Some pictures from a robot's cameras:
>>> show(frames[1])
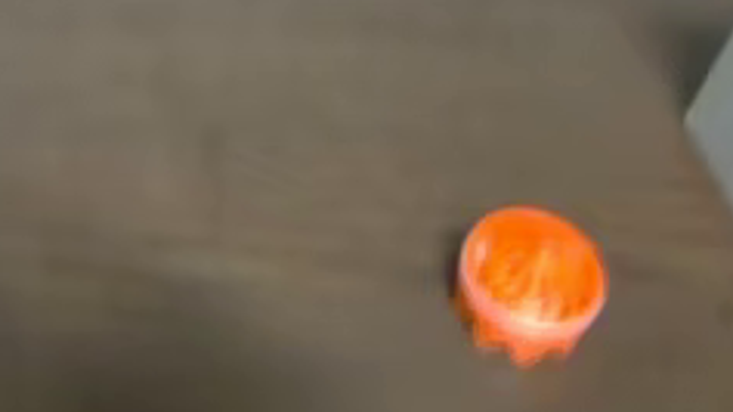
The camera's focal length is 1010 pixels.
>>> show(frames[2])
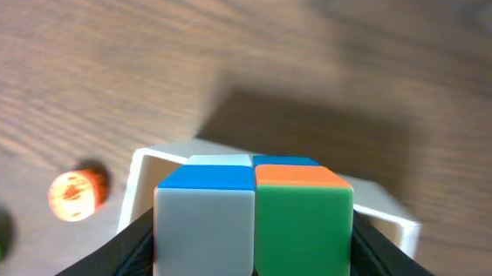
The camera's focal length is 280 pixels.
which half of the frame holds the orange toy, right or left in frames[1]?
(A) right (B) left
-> (A) right
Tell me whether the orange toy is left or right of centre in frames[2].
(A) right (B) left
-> (B) left
